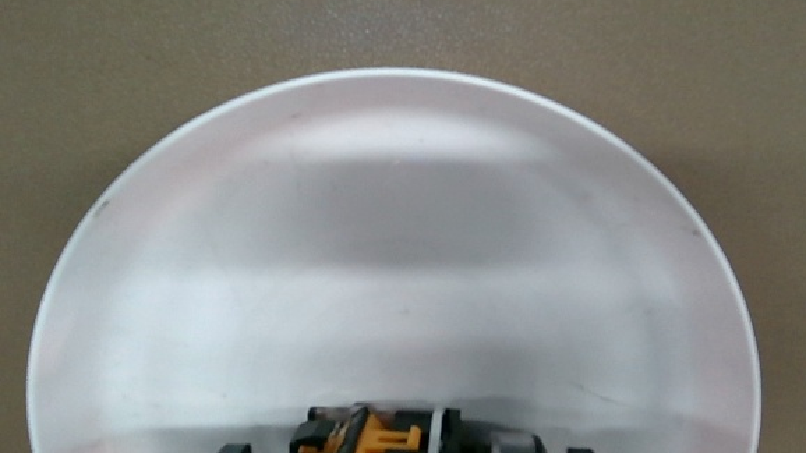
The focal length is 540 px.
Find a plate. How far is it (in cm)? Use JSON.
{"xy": [377, 234], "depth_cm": 14.3}
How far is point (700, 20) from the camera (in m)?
0.134
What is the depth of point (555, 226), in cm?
14.1
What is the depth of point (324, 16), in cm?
13.1
